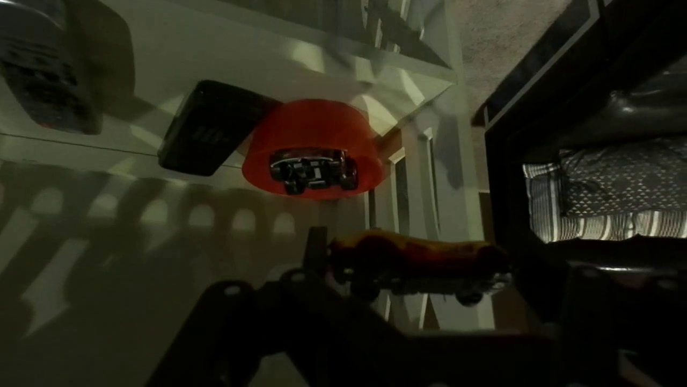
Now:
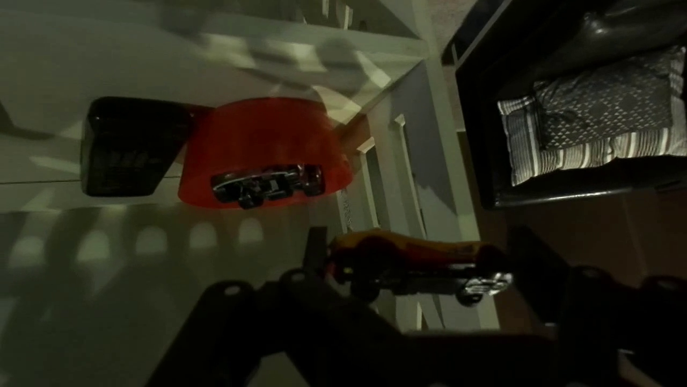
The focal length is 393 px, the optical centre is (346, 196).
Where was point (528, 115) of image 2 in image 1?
[551, 181]
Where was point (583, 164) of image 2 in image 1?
[603, 236]
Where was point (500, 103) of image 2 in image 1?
[525, 166]
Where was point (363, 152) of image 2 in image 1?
[393, 163]
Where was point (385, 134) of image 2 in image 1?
[414, 144]
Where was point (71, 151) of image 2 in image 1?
[162, 127]
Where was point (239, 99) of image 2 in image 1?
[303, 98]
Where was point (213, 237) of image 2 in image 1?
[253, 223]
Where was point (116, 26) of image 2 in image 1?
[237, 24]
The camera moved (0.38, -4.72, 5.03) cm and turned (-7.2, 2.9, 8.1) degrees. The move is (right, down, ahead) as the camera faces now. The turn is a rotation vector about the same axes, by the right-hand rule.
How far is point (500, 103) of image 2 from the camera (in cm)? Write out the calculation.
In image 1: (525, 166)
Lens distortion: small
Without the rotation = (525, 166) rotated by (7.2, -2.9, -8.1) degrees = (496, 93)
Parallax in y = 93 - 103 = -10 px
Pixels from centre = 93 - 196 = -103 px
Depth = (focal length * move down - pixels from centre * move ahead) / parallax = (393 * (-4.72) - (-103) * 5.03) / (-10) = (-1854.96 - (-518.09)) / (-10) = -1336.87 / (-10) = 133.7 cm
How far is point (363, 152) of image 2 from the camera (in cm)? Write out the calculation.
In image 1: (393, 163)
Lens distortion: small
Without the rotation = (393, 163) rotated by (7.2, -2.9, -8.1) degrees = (365, 108)
Parallax in y = 108 - 152 = -44 px
Pixels from centre = 108 - 196 = -88 px
Depth = (focal length * move down - pixels from centre * move ahead) / parallax = (393 * (-4.72) - (-88) * 5.03) / (-44) = (-1854.96 - (-442.64)) / (-44) = -1412.32 / (-44) = 32.1 cm
